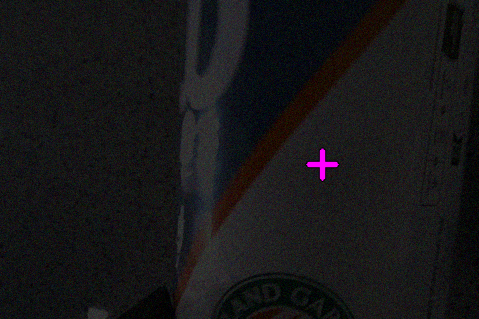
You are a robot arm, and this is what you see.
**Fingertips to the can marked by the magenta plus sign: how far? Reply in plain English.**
The fingertips are 4.0 cm from the can marked by the magenta plus sign.

